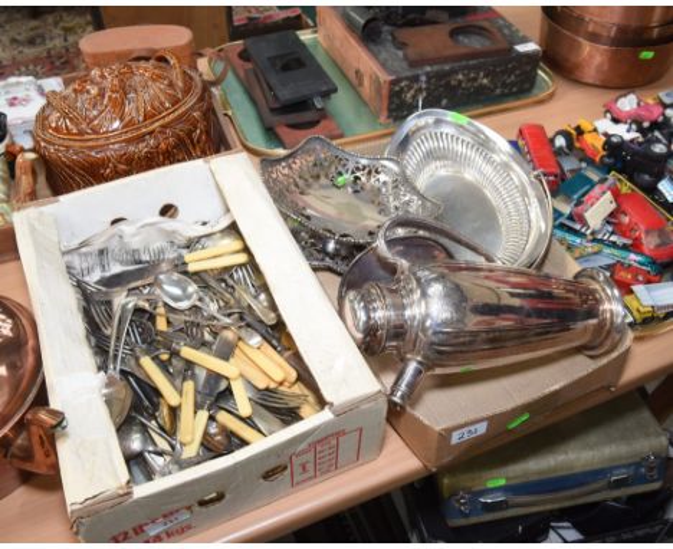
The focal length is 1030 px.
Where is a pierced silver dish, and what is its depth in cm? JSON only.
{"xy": [341, 191], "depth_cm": 129.3}
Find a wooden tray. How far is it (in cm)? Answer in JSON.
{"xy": [348, 107], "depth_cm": 152.7}
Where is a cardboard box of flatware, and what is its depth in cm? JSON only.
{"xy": [84, 383], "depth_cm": 103.9}
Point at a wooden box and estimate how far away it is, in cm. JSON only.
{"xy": [424, 81], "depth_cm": 146.1}
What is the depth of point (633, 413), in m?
1.472
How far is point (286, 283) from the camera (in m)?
1.107
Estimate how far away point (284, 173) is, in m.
1.289
